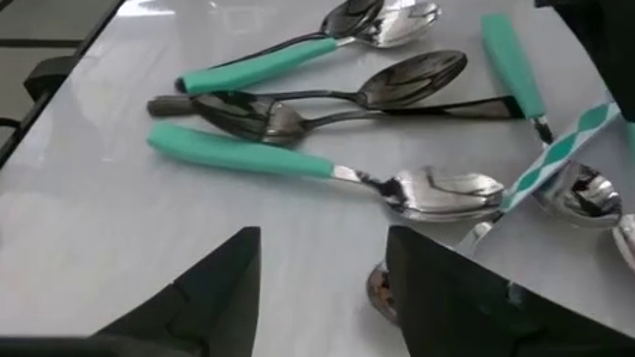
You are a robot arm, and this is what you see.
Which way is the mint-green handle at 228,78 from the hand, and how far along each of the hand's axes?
Left by 0.044 meters, up by 0.004 meters, forward by 0.206 meters
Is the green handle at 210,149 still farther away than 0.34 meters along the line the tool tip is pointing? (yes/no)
No
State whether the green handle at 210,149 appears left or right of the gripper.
Left
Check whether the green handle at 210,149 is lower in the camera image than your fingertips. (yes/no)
No
